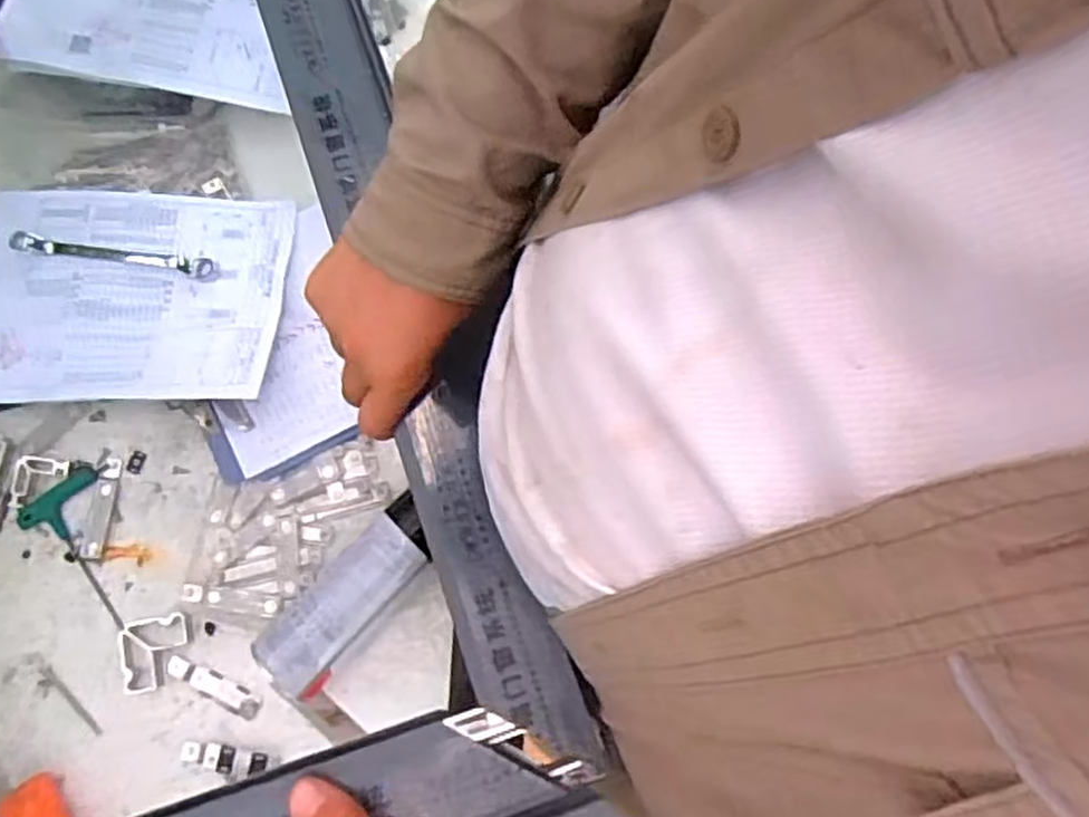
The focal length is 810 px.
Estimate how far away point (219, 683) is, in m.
0.687
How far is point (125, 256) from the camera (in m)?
0.746
